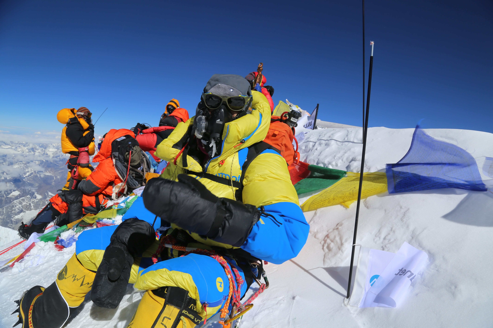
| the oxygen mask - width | 11.3cm |
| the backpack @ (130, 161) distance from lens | 237.3cm |
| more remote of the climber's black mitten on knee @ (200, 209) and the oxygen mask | The oxygen mask |
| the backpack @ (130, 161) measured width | 31.1cm |
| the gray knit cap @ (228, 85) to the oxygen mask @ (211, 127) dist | 17.6cm |
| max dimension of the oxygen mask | 17.0cm |
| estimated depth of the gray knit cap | 99.4cm |
